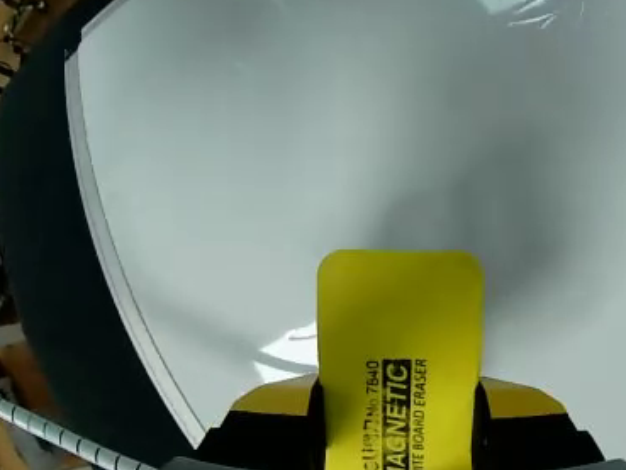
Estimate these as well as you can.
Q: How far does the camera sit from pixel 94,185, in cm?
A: It's 20.9 cm away.
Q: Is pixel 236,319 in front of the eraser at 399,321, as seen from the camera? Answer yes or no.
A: no
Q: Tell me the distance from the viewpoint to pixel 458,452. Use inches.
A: That's 3.2 in.
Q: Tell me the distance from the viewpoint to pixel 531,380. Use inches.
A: The camera is 5.8 in from pixel 531,380.
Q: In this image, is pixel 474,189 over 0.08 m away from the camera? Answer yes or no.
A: yes
